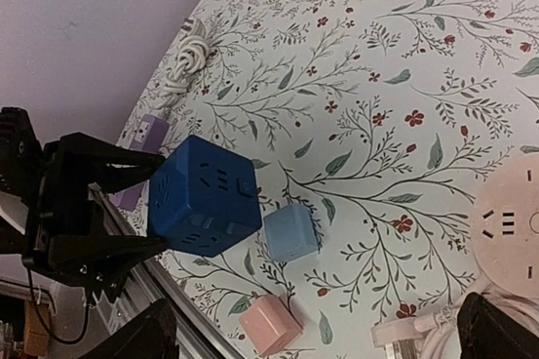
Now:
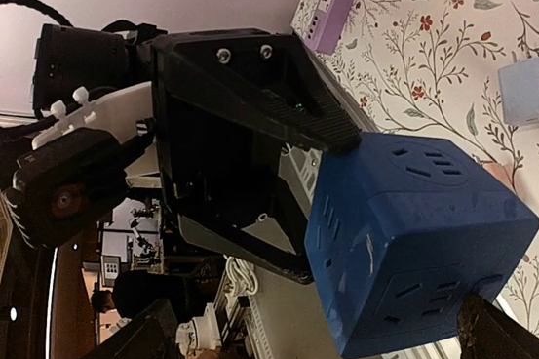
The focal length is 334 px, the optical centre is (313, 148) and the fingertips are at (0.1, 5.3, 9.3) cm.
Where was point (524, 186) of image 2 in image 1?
[299, 310]
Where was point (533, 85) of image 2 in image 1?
[292, 225]
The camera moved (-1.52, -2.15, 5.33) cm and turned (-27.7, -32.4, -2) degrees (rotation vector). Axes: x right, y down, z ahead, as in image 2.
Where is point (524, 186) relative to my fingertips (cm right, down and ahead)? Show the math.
Same point in image 1: (299, 310)
Lens distortion: too large to triangulate
Depth by eye ≈ 22.1 cm
Right of the camera ≈ 16.4 cm
Down from the camera ≈ 3.0 cm
From the fingertips = (right, down, depth) - fingertips = (16.4, 3.0, 22.1) - (0.1, 5.3, 9.3) = (16.3, -2.3, 12.8) cm
Between the fingers? no
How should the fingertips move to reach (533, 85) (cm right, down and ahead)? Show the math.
Same point in image 1: (292, 225)
Lens distortion: too large to triangulate
Depth by eye ≈ 19.5 cm
Right of the camera ≈ 15.4 cm
Down from the camera ≈ -4.4 cm
From the fingertips = (right, down, depth) - fingertips = (15.4, -4.4, 19.5) - (0.1, 5.3, 9.3) = (15.3, -9.7, 10.2) cm
Between the fingers? no
